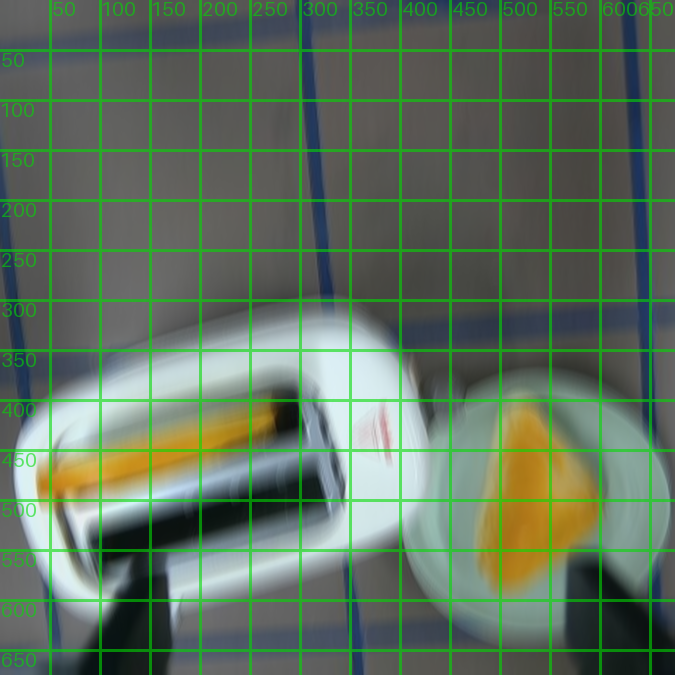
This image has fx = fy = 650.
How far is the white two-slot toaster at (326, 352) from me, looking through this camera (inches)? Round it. 13 in.
